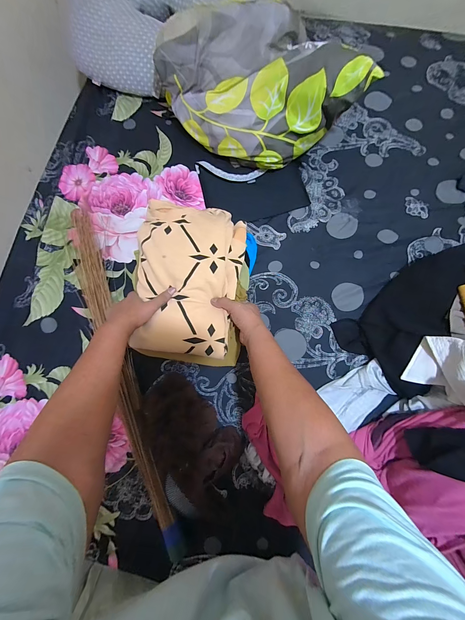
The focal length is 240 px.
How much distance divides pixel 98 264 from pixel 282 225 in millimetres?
462

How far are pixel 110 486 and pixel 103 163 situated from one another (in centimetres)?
79.6

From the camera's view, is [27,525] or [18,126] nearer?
[27,525]

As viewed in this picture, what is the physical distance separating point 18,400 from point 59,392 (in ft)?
1.166

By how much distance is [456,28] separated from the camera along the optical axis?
2.567 ft

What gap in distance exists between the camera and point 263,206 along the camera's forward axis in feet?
2.058

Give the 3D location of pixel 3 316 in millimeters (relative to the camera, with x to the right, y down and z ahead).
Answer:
(-557, 16, 586)

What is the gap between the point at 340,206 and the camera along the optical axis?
61.7cm

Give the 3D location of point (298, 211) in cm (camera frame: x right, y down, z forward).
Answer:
(17.0, -25.3, 61.6)

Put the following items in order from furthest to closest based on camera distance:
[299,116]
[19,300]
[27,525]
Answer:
[19,300] > [299,116] > [27,525]

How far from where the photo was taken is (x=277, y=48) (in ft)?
1.849

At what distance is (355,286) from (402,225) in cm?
20.8

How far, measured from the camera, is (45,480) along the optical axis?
0.745ft

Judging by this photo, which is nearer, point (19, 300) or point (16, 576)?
point (16, 576)

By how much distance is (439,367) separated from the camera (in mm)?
454

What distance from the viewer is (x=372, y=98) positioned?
68.8 cm

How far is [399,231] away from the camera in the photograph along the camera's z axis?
1.965 feet

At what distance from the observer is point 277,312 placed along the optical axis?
0.565 metres

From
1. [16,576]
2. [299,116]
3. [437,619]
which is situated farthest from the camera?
[299,116]

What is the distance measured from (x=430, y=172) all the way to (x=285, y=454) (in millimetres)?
787

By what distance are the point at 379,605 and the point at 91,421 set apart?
30.4cm

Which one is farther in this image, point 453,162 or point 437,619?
point 453,162

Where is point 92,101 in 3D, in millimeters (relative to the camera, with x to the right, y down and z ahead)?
(-415, -616, 711)
